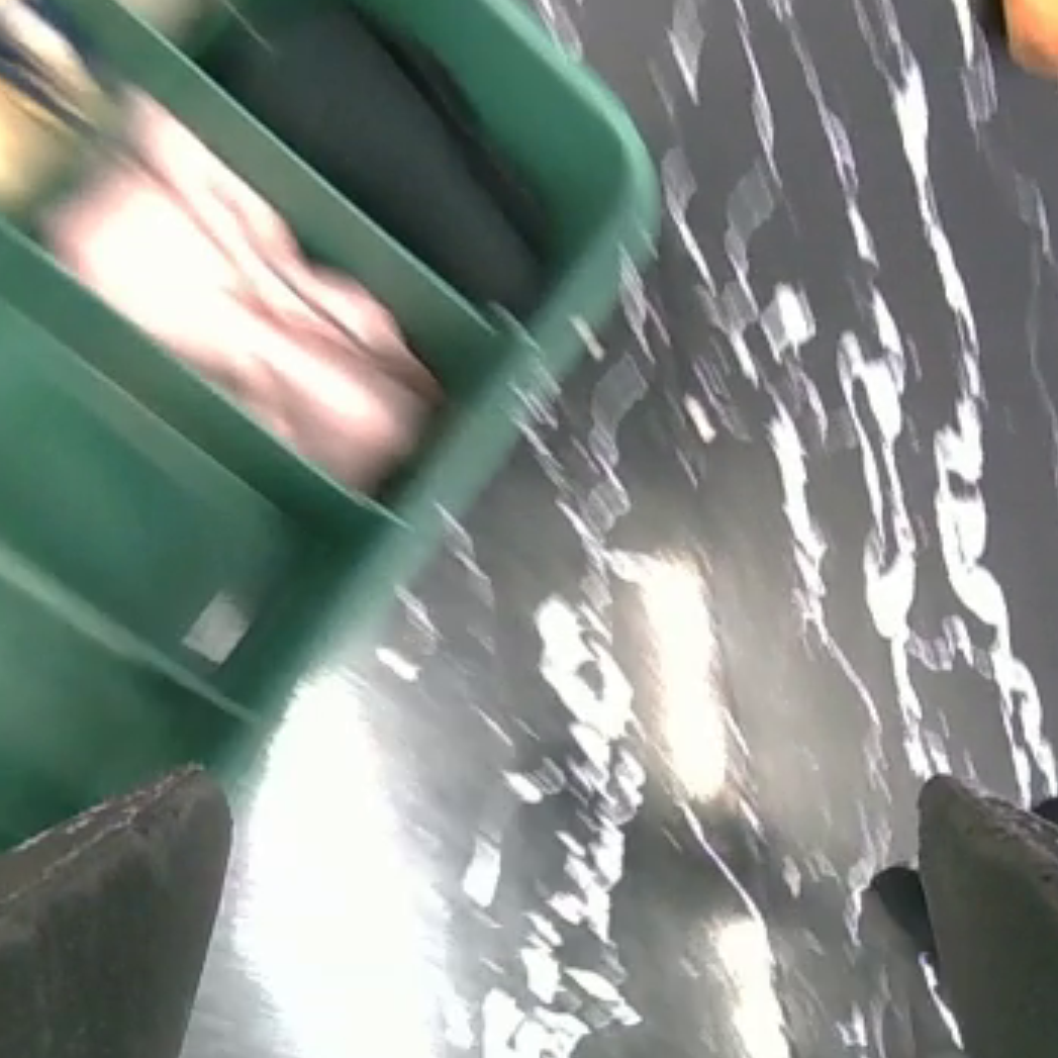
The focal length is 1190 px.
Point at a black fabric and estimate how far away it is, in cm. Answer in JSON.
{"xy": [368, 107], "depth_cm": 29.6}
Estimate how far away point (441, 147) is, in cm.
30.3
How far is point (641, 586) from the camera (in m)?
0.40
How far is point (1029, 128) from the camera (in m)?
0.48
